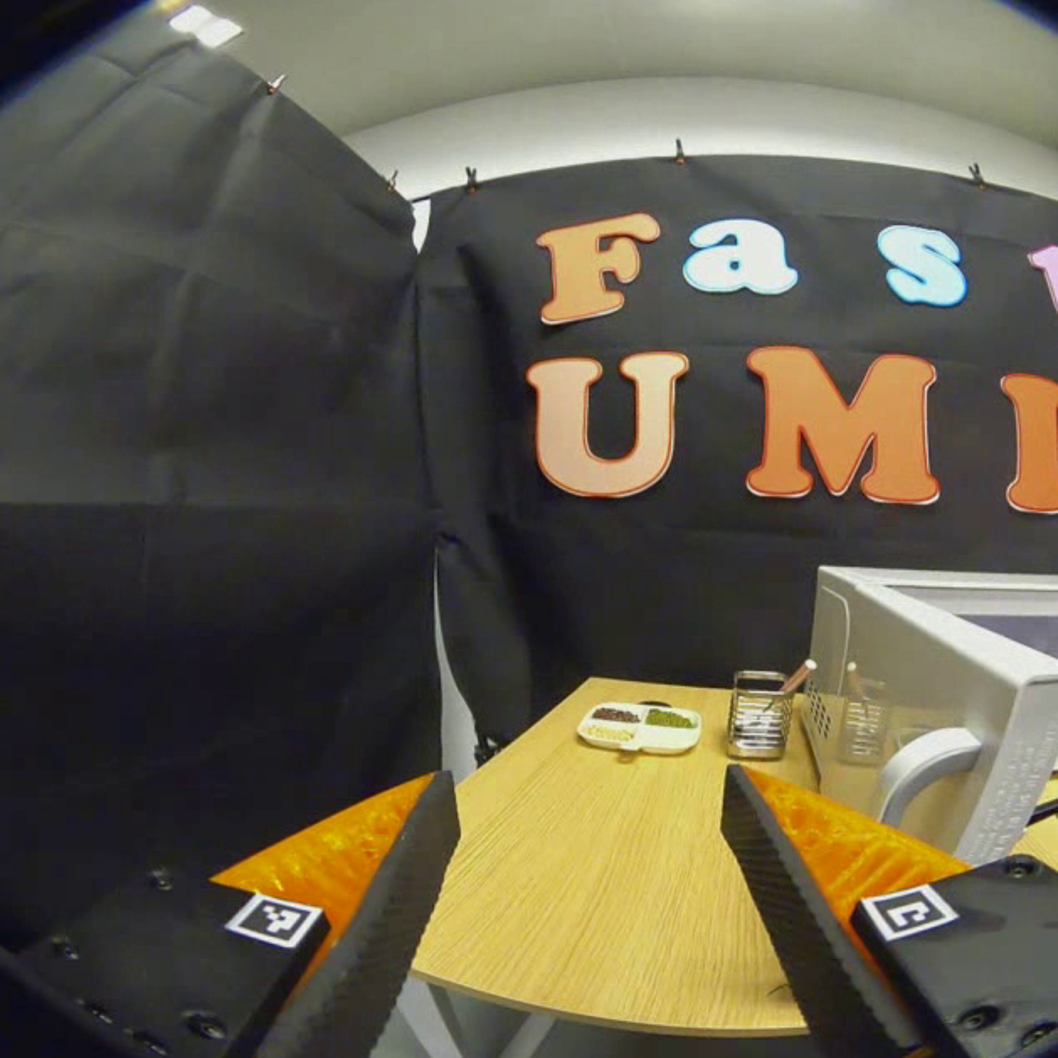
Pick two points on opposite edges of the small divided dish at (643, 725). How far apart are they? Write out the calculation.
True span: about 16.6 cm
Edge pixels: (578, 722), (701, 732)
Apparent span = sqrt((701 - 578)^2 + (732 - 722)^2) = 123 px
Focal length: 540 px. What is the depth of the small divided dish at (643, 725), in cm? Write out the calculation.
Depth = focal length * true span / apparent span = 540 * 16.6 / 123 = 72.9 cm
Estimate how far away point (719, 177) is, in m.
0.938
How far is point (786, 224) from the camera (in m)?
0.897
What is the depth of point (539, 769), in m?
0.563
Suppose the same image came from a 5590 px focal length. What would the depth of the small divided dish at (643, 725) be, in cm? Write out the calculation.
Depth = focal length * true span / apparent span = 5590 * 16.6 / 123 = 754.4 cm
